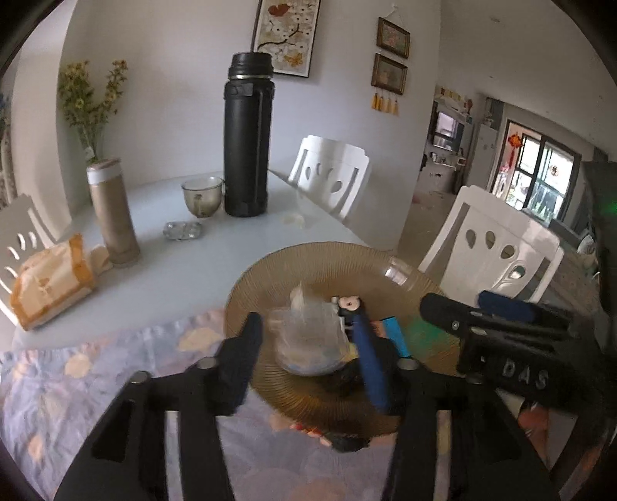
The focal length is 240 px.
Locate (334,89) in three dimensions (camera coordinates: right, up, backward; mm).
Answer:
(131, 765, -875)

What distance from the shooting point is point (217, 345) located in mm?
257

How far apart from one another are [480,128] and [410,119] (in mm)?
4035

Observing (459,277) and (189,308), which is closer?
(189,308)

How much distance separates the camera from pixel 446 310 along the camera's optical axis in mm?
117

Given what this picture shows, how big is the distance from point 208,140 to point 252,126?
478mm

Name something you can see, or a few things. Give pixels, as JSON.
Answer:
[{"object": "small clear plastic jar", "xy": [309, 339]}, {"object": "ribbed amber glass bowl", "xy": [270, 277]}]

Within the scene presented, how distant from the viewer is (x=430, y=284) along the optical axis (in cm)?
28.3

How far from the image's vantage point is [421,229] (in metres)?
2.602

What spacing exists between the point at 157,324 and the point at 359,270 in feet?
0.960

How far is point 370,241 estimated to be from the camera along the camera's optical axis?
1.597 m

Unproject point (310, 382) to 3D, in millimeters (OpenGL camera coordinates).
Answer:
(5, -135, -231)

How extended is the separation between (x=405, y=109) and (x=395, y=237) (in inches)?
37.80

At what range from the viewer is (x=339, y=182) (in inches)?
28.01

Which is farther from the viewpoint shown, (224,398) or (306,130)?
(306,130)

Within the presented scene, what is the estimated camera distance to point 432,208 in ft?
10.732

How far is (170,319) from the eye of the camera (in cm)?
27.6
